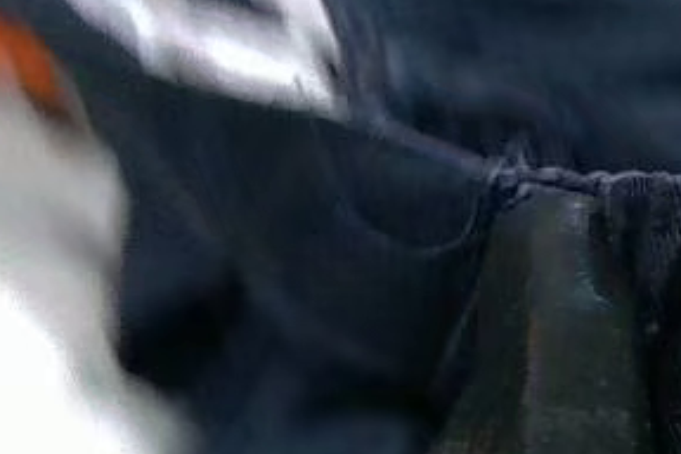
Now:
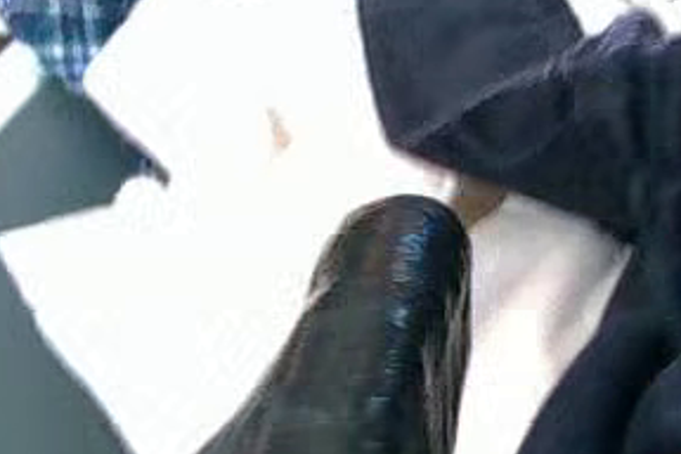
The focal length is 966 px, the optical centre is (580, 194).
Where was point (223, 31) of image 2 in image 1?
out of view
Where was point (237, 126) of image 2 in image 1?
out of view
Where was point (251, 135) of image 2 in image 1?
out of view
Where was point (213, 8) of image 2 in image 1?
out of view
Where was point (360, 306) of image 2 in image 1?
on the gripper
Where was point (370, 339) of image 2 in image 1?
on the gripper
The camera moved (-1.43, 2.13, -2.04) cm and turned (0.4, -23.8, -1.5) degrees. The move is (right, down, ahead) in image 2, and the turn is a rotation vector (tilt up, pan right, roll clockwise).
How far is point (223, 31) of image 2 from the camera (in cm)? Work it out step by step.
Same point in image 1: out of view, so can't triangulate
Depth by eye ≈ 22.4 cm
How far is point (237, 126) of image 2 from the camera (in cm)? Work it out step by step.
Same point in image 1: out of view, so can't triangulate
Depth by eye ≈ 20.9 cm
